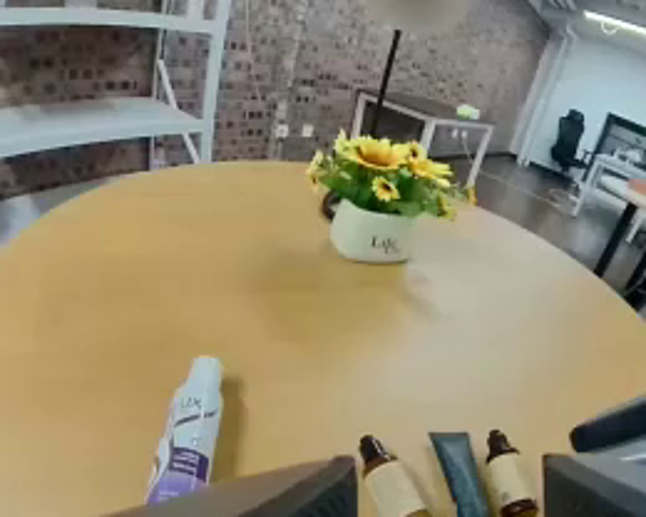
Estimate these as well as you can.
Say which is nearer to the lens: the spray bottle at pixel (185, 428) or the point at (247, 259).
The spray bottle at pixel (185, 428).
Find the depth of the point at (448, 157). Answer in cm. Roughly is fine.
447 cm.
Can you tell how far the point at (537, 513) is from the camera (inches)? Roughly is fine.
9 in.
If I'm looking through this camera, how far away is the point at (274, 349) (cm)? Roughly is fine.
39 cm.
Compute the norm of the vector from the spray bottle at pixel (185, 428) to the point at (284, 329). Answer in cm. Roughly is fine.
17 cm.
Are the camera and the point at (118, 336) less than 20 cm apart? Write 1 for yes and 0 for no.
0
